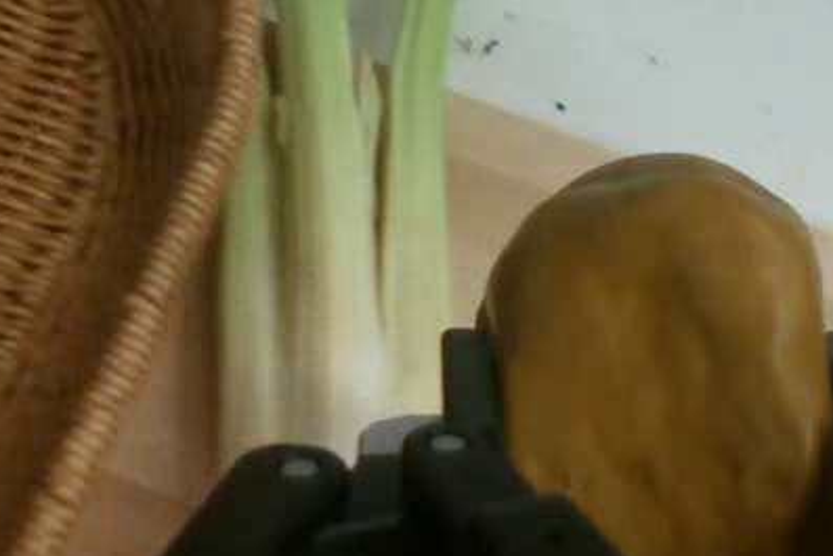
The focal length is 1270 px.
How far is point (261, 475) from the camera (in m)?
0.132
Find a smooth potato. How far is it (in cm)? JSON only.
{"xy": [666, 366], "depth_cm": 15.6}
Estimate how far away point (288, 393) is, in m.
0.310
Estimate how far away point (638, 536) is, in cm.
15.1
